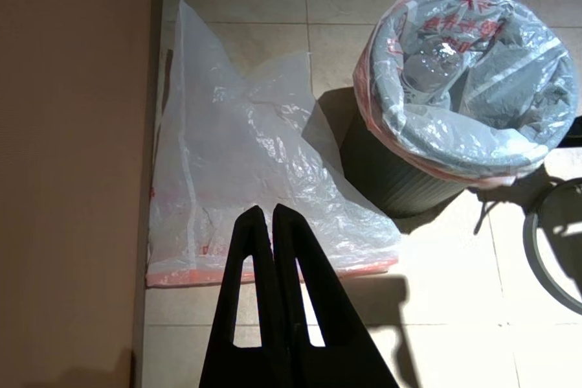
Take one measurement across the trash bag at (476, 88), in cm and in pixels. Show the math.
Actual size ≈ 24.8 cm
Opposite edges: (373, 34), (564, 135)
Size in pixels = sqrt((564 - 373)^2 + (135 - 34)^2) = 216 px
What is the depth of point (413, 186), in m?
0.608
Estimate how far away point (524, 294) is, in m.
0.722
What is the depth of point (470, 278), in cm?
72.9
